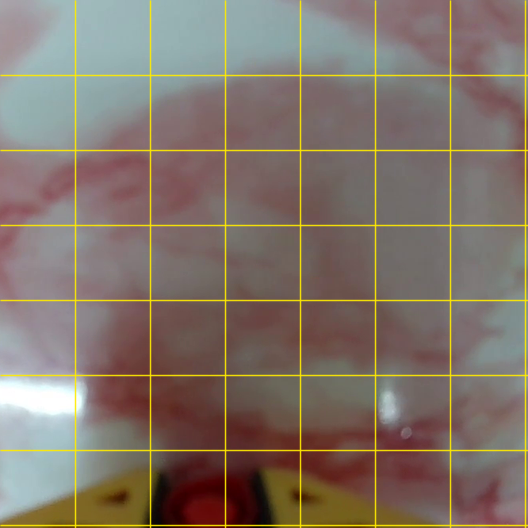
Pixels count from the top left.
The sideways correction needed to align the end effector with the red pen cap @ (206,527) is 0.003 m left.
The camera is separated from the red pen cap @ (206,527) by 0.078 m.
